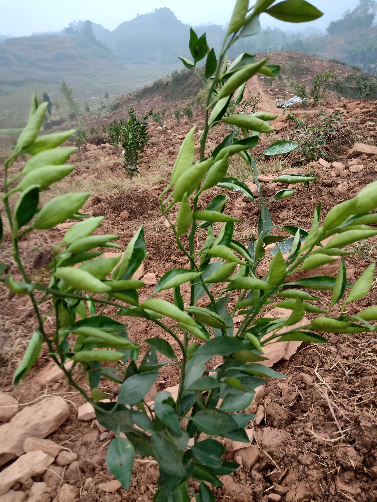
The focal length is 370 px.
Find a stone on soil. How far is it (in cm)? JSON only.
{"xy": [41, 446], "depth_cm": 81.6}
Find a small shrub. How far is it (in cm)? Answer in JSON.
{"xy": [134, 142], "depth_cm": 282.7}
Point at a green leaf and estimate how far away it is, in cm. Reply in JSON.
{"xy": [184, 156], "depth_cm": 43.6}
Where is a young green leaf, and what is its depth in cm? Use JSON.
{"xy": [60, 210], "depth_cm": 34.2}
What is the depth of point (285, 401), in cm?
87.8
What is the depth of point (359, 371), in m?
0.922
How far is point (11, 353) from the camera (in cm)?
115.1
